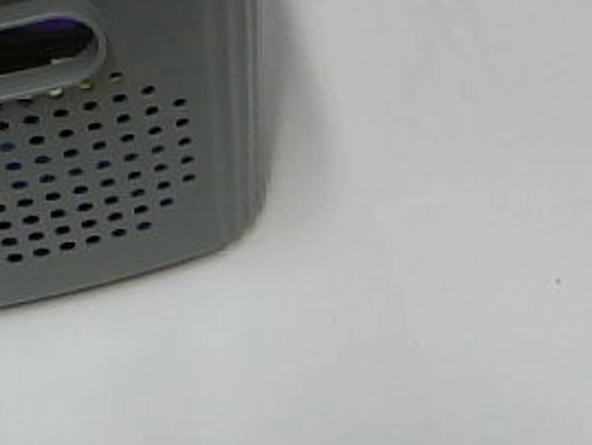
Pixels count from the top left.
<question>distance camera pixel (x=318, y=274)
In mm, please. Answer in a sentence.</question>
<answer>Its depth is about 417 millimetres.</answer>
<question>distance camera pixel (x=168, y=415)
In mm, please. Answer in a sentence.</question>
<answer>Its depth is about 381 millimetres.</answer>
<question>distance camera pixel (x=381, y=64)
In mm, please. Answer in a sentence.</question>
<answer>Its depth is about 489 millimetres.</answer>
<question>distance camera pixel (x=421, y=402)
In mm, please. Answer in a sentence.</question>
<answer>Its depth is about 383 millimetres.</answer>
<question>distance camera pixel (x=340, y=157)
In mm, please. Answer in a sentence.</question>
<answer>Its depth is about 454 millimetres.</answer>
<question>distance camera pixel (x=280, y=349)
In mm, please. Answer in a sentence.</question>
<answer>Its depth is about 397 millimetres.</answer>
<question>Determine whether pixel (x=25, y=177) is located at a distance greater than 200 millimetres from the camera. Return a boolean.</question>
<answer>True</answer>
